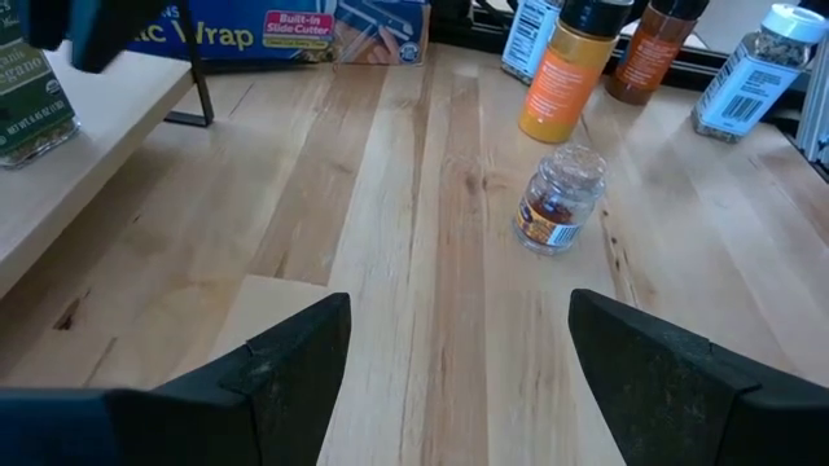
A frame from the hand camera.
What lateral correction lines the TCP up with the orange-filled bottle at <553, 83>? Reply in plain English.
To be in line with the orange-filled bottle at <553, 83>, the fingertips should slide 9.3 centimetres to the right.
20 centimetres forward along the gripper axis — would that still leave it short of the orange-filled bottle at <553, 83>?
Yes.
